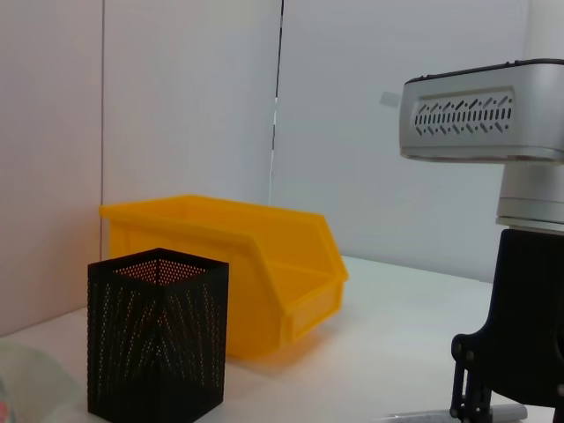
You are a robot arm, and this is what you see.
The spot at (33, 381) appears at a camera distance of 0.342 m.
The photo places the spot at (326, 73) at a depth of 0.872 m.
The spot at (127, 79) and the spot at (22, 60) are 0.132 m apart.
